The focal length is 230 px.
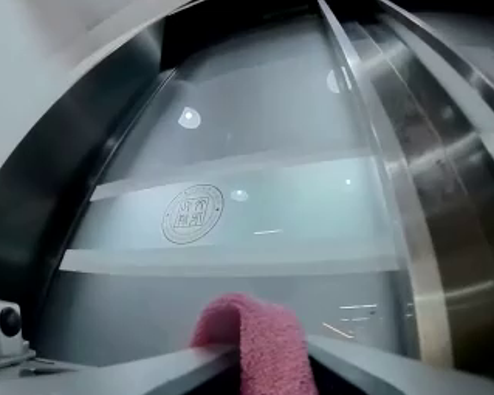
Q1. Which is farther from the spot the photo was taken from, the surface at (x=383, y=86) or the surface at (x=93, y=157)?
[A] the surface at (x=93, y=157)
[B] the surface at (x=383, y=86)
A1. [A]

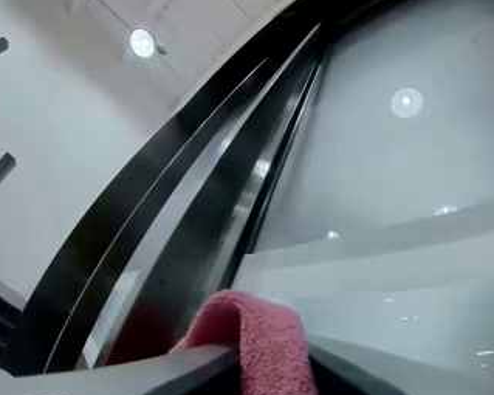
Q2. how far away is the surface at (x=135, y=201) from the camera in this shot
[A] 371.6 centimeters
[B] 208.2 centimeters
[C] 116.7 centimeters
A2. [C]

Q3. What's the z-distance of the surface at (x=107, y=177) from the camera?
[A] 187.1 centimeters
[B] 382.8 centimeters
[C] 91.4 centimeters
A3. [B]

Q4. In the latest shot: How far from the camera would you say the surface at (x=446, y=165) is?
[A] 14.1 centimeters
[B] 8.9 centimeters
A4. [A]

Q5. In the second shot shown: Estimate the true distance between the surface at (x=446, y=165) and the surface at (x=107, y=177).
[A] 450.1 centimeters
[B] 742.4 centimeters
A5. [A]

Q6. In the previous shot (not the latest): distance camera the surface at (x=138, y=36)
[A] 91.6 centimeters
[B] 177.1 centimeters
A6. [A]

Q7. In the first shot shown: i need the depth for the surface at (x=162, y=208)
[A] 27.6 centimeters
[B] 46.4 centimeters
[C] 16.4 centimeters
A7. [B]

